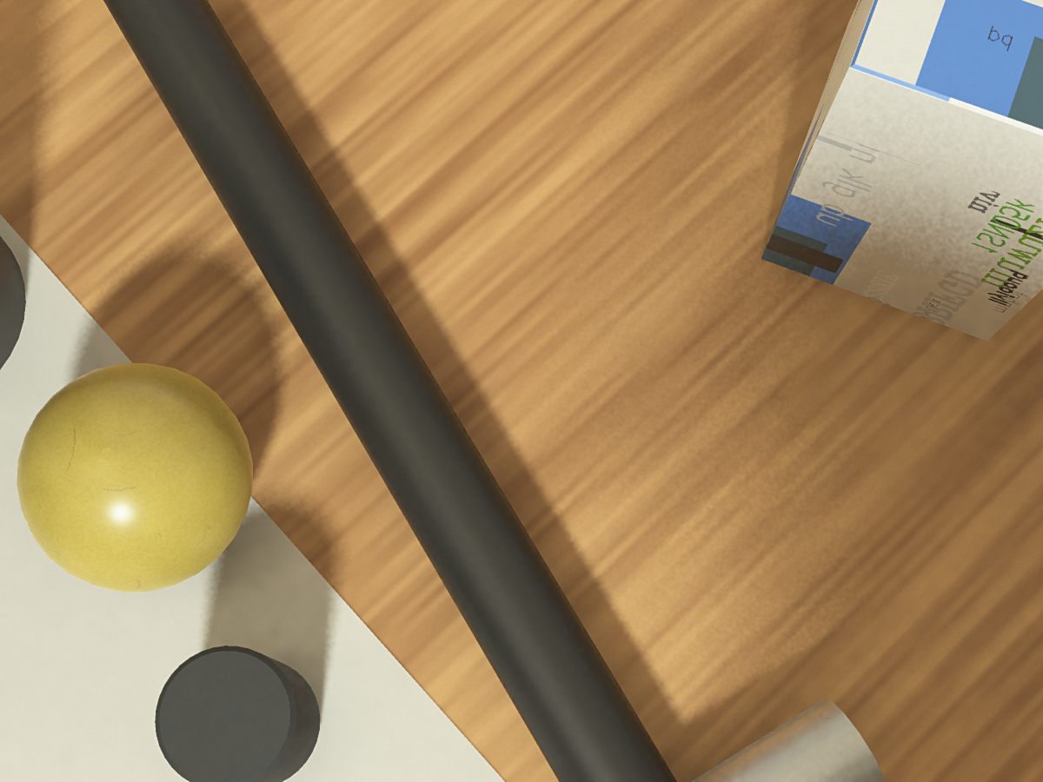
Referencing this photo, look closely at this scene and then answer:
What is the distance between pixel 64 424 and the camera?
1.181ft

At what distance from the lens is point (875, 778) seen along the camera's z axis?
36.9 cm

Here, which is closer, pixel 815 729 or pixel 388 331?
pixel 815 729

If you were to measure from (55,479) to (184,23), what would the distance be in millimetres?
134

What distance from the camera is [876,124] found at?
328 mm

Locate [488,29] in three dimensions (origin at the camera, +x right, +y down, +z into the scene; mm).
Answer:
(-9, -104, 443)

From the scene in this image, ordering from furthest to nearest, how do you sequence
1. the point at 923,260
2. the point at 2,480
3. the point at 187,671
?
the point at 2,480, the point at 923,260, the point at 187,671

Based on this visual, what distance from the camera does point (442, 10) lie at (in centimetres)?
44.4

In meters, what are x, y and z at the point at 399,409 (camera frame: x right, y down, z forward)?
(-0.031, 0.005, 0.389)

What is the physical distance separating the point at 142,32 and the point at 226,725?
189 millimetres

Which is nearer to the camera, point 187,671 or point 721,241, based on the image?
point 187,671

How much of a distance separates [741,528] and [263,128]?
166 millimetres

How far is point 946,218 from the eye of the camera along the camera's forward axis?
1.174 feet

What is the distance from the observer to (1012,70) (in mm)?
309

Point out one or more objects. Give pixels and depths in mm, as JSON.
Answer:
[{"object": "ball", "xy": [135, 477], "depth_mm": 355}]

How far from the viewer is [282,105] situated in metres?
0.44

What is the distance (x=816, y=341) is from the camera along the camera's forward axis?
42.0cm

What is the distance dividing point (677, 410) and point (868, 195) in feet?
0.28
